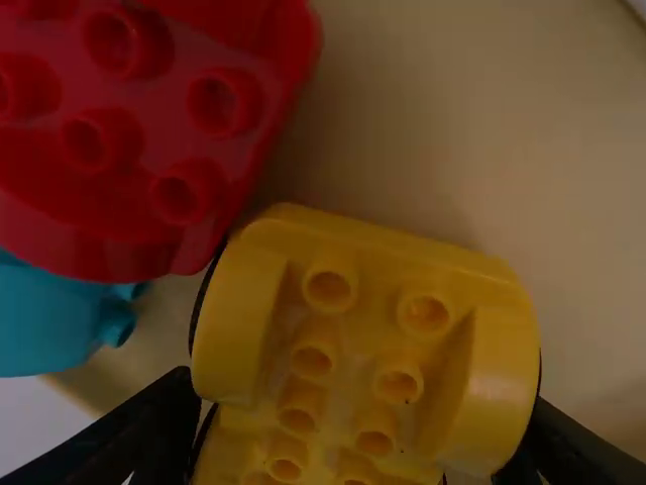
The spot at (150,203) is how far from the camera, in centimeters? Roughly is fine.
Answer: Around 7 centimeters.
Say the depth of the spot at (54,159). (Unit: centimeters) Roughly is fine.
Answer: Approximately 7 centimeters.
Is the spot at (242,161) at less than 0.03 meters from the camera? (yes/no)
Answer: no
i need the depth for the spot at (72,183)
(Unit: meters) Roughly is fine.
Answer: 0.07 meters, roughly.
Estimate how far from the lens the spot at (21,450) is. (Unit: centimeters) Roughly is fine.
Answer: 16 centimeters, roughly.
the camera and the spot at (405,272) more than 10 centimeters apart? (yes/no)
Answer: no
